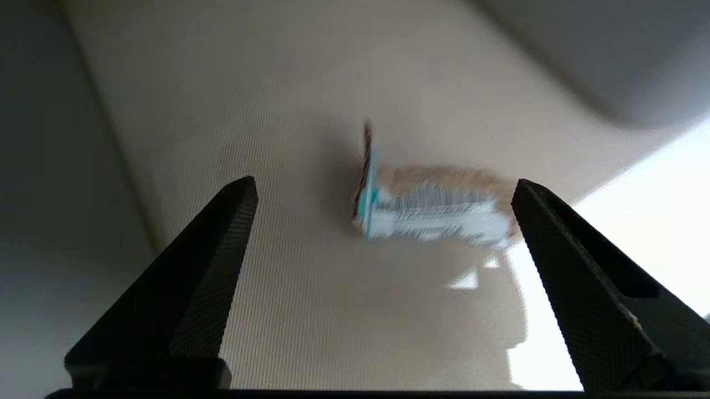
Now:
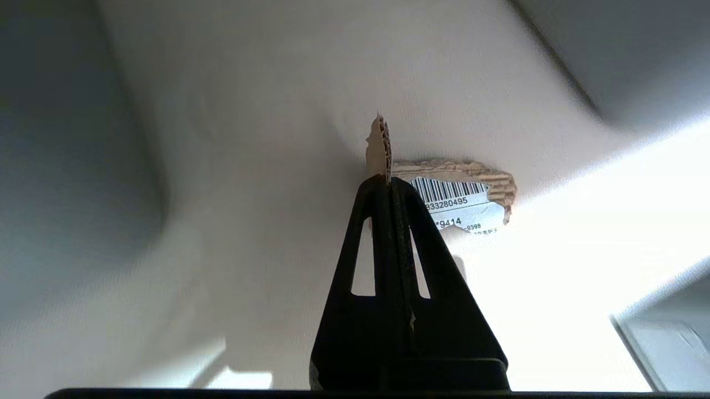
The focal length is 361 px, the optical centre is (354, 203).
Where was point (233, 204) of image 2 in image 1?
[248, 275]
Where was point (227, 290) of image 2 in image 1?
[249, 370]
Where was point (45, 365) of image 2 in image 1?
out of view
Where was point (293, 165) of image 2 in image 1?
[306, 226]
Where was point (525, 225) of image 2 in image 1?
hidden
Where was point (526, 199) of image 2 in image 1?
hidden
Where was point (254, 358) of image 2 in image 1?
out of view
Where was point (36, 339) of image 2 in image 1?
out of view
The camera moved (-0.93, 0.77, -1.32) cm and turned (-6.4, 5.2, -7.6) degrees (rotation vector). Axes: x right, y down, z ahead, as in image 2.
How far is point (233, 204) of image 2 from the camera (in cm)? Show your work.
Match in image 1: (248, 275)
Lens distortion: small
Without the rotation = (248, 275) rotated by (6.4, -5.2, 7.6) degrees = (207, 219)
Parallax in x = 207 − 233 = -26 px
Pixels from centre = 207 − 354 = -147 px
Depth = (focal length × move right − pixels from centre × move ahead) ÷ parallax = (361 × (-0.93) − (-147) × (-1.32)) ÷ (-26) = (-335.73 − 194.04) ÷ (-26) = -529.77 ÷ (-26) = 20.4 cm
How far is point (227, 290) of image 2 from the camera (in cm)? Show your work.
Match in image 1: (249, 370)
Lens distortion: small
Without the rotation = (249, 370) rotated by (6.4, -5.2, 7.6) degrees = (199, 311)
Parallax in x = 199 − 227 = -28 px
Pixels from centre = 199 − 354 = -155 px
Depth = (focal length × move right − pixels from centre × move ahead) ÷ parallax = (361 × (-0.93) − (-155) × (-1.32)) ÷ (-28) = (-335.73 − 204.6) ÷ (-28) = -540.33 ÷ (-28) = 19.3 cm
